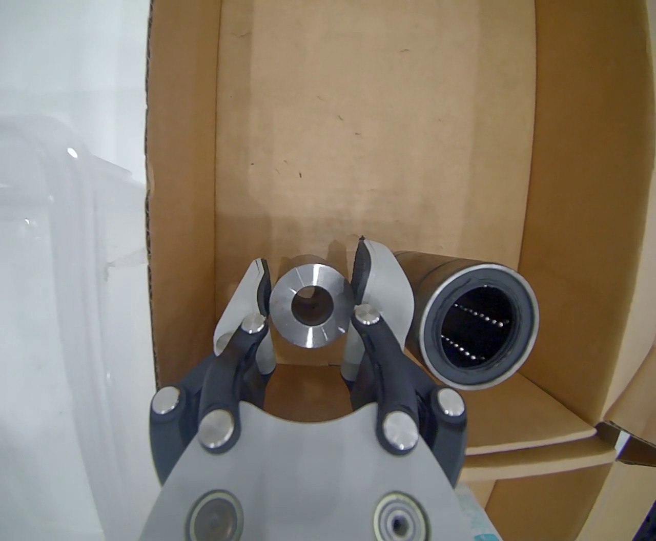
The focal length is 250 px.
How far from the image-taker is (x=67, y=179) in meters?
0.139

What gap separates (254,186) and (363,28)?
11.3cm

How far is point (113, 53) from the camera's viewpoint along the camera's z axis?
0.132 m

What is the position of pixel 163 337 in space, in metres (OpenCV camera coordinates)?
(-0.061, 0.030, 0.094)

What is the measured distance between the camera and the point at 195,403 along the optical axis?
0.072m

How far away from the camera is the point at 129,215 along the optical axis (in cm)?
14.5

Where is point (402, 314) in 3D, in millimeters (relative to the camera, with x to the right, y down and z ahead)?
(31, 21, 94)

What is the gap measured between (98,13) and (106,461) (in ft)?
1.000

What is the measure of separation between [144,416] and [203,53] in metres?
0.226

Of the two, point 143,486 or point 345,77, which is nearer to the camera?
point 345,77

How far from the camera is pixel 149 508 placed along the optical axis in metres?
0.175

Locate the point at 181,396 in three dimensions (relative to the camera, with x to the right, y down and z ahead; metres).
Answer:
(-0.041, 0.040, 0.070)

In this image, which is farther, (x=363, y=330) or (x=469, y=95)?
(x=469, y=95)

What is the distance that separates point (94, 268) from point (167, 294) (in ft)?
0.318

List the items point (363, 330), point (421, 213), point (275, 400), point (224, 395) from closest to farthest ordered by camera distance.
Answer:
point (224, 395) → point (363, 330) → point (275, 400) → point (421, 213)

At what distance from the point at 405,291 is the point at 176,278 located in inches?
3.74

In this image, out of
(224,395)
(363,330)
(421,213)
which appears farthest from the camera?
(421,213)

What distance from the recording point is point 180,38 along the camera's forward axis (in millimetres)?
93

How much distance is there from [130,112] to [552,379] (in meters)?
0.296

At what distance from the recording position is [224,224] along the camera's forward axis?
147 millimetres

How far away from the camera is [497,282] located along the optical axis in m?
0.090

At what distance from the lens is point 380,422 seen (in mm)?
58

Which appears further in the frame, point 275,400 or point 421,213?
point 421,213
